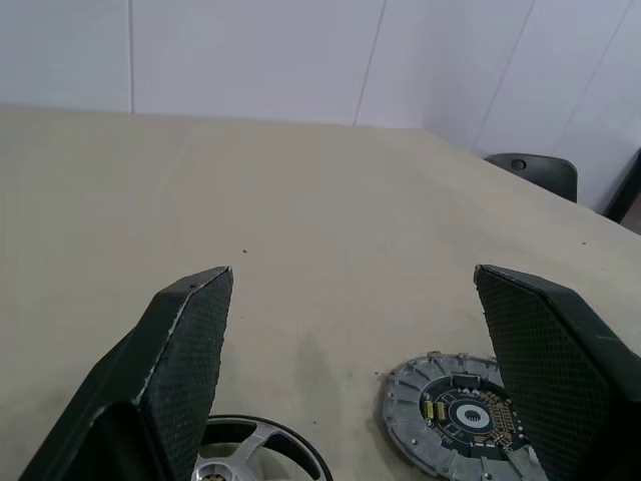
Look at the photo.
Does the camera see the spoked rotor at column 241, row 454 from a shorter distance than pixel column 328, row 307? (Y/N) Y.
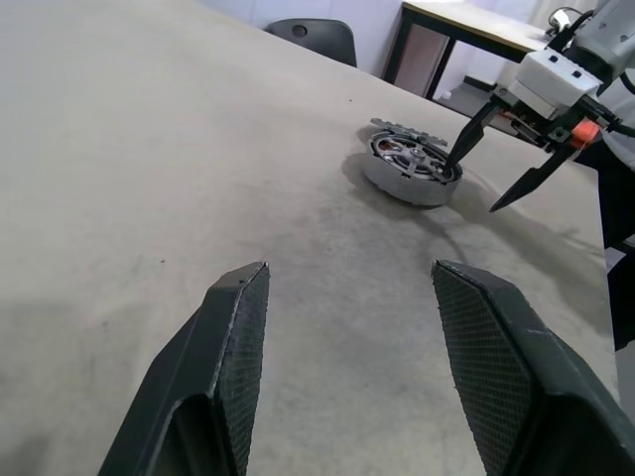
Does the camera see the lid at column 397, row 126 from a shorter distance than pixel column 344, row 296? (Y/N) N.
